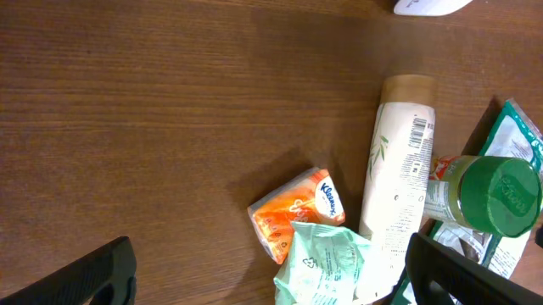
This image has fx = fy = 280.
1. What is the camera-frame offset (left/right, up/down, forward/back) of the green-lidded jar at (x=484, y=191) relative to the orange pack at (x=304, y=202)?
Right: 0.143 m, up: 0.009 m and back: 0.008 m.
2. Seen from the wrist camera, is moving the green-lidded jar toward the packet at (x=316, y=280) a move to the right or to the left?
Left.
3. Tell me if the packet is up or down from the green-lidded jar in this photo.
Down.
